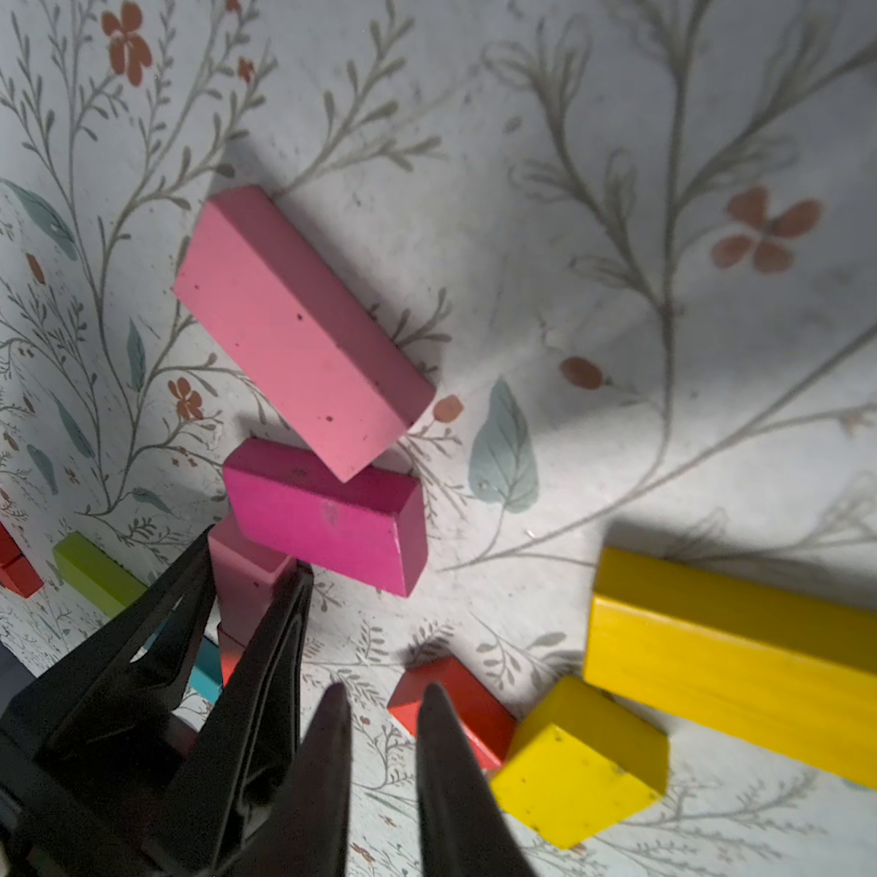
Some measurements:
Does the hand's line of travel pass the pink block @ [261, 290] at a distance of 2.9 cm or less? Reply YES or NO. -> NO
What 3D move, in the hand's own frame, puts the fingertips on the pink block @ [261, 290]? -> 2.8 cm to the left, 6.6 cm up, 4.3 cm forward
